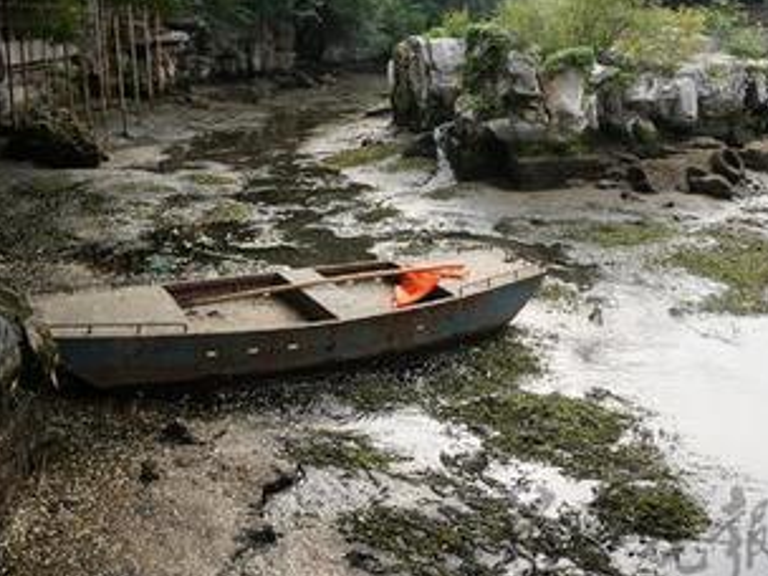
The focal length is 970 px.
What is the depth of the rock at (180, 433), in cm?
686.7
